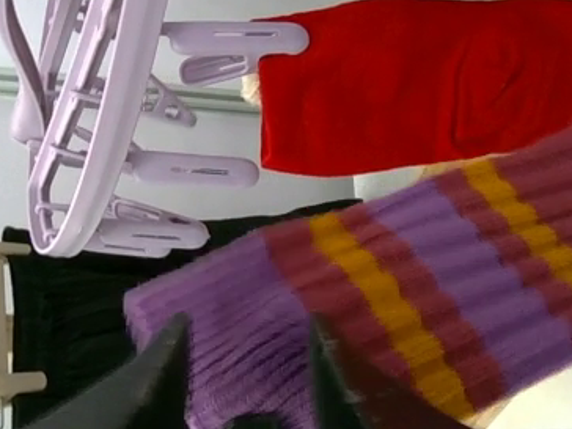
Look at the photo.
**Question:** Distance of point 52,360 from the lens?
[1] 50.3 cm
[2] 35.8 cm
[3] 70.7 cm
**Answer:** 1

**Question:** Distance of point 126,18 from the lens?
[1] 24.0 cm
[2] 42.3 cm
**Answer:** 1

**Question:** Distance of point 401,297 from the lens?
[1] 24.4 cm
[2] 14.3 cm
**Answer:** 2

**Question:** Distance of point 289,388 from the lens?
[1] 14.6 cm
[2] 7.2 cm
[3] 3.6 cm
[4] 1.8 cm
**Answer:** 1

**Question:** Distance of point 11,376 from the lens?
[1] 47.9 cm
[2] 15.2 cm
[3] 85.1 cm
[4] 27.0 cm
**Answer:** 1

